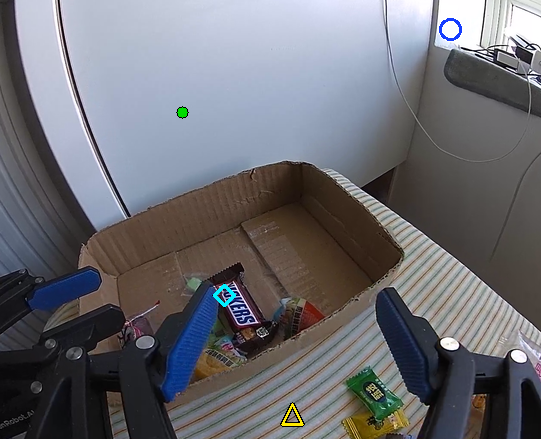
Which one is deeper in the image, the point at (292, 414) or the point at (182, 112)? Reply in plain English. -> Of the point at (182, 112) and the point at (292, 414), the one sitting further away is the point at (182, 112).
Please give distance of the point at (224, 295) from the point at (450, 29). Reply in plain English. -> Taking depth into account, the point at (224, 295) and the point at (450, 29) are 70.8 cm apart.
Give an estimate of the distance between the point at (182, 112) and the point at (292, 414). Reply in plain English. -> The vector from the point at (182, 112) to the point at (292, 414) has a length of 28.8 cm.
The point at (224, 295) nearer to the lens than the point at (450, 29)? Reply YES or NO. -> YES
